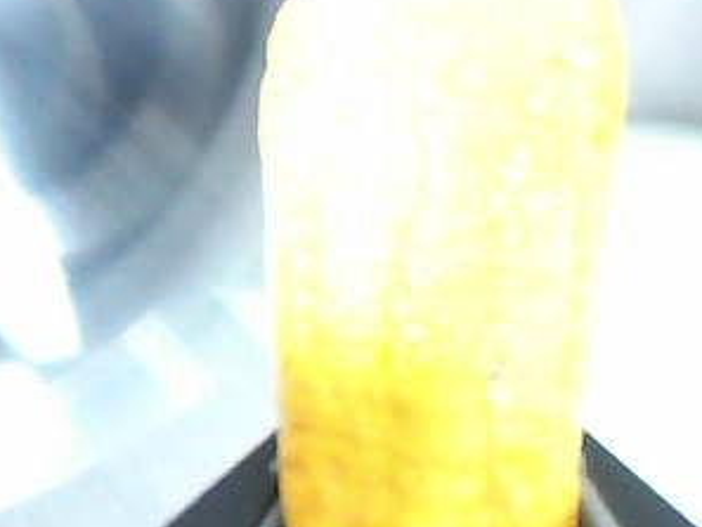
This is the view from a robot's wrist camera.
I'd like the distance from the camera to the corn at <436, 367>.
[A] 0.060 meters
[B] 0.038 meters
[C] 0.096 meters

[C] 0.096 meters

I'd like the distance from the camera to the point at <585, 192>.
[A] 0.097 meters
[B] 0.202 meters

[A] 0.097 meters

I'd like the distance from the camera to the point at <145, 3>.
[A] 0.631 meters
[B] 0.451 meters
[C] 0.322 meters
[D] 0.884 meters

[C] 0.322 meters

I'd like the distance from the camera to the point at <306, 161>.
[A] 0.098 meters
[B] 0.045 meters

[A] 0.098 meters

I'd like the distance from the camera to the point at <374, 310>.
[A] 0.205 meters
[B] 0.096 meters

[B] 0.096 meters

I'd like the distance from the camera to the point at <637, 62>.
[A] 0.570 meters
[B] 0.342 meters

[B] 0.342 meters

